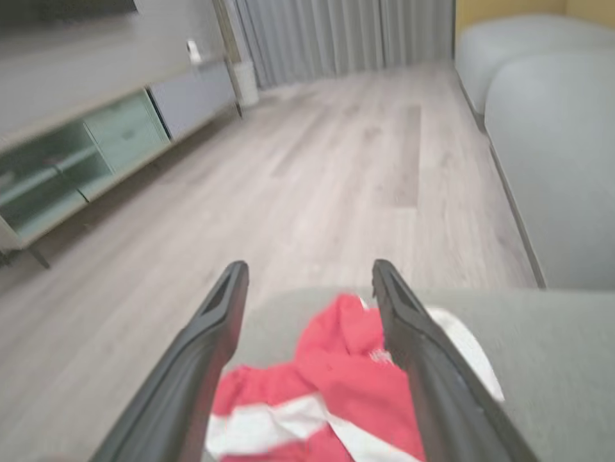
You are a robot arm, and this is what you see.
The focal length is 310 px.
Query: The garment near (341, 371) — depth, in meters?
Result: It's about 0.23 m away.
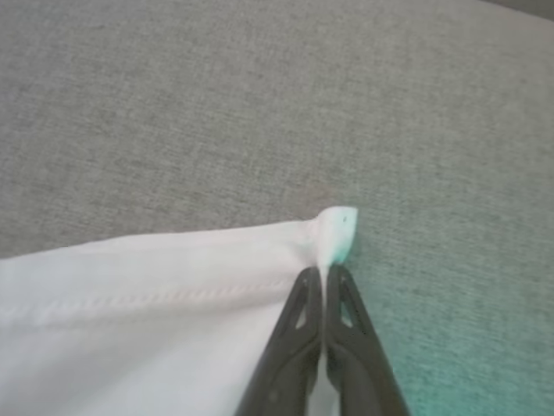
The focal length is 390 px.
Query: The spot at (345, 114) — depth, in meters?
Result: It's about 0.12 m away.
